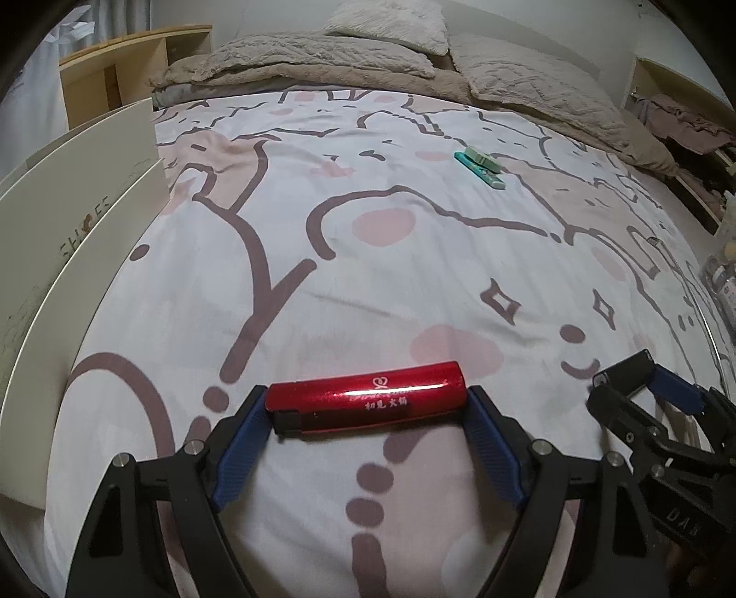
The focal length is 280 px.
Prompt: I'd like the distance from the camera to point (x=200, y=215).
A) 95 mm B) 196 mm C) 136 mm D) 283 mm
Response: B) 196 mm

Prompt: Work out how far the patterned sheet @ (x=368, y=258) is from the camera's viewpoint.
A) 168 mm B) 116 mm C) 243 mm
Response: A) 168 mm

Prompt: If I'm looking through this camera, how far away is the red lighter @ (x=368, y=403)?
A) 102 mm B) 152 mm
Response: A) 102 mm

